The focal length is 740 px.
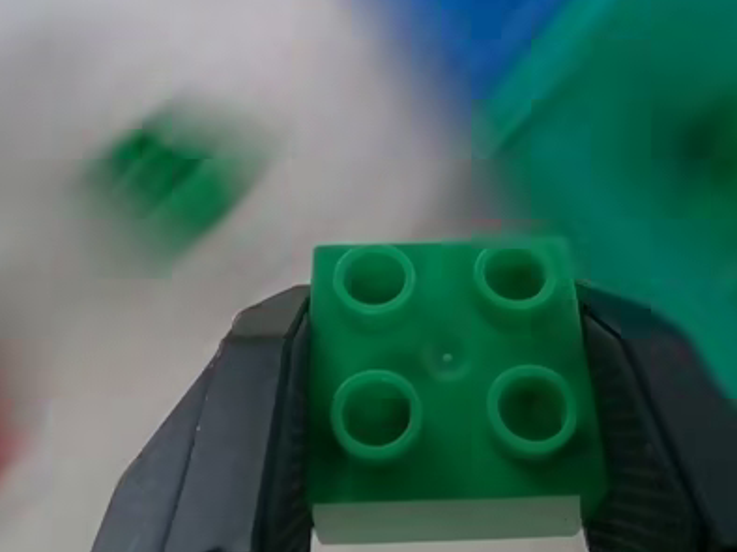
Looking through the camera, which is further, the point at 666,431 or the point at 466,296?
the point at 466,296

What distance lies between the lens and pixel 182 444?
0.219 ft

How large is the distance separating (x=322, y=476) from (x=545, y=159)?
125 millimetres

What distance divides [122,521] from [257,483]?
0.011 metres

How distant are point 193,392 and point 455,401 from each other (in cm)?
2.8

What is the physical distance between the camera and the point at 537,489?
0.076 metres

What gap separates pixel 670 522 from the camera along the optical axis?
60 mm

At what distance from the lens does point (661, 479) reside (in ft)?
0.203

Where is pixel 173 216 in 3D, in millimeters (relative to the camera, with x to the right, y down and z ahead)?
(-57, -18, 217)

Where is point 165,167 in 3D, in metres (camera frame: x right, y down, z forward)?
(-0.058, -0.032, 0.215)

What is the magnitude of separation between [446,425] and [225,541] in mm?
29

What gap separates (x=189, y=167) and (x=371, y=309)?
14.4cm

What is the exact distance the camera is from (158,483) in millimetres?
64

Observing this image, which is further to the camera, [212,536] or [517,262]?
[517,262]

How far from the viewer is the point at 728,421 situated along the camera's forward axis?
0.210ft

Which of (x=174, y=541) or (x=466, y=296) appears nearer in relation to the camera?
(x=174, y=541)

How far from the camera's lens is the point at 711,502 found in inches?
2.26

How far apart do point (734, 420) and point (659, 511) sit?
11mm

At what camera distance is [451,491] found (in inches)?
3.02

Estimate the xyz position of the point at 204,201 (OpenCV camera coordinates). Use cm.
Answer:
(-4.8, -2.2, 21.8)

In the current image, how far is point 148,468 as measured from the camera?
0.214ft
